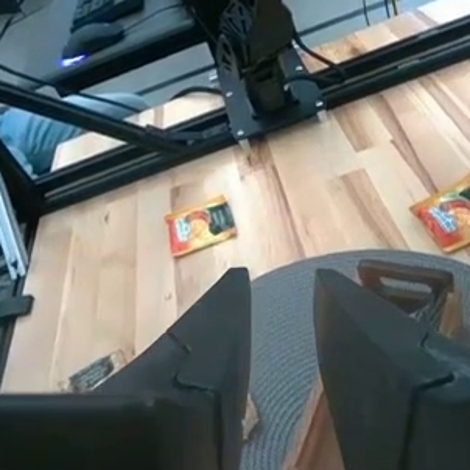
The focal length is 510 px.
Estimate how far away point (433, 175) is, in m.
0.521
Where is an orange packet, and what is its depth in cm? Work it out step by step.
Pixel: (201, 224)
Endpoints: (169, 237), (231, 215)
Size in pixels = √((231 − 169)² + (237 − 215)²) = 66 px
Actual size ≈ 7.6 cm
Distance = focal length × actual size / size in pixels = 510 × 7.6 / 66 = 58.7 cm
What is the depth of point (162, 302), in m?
0.517
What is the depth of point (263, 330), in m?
0.453
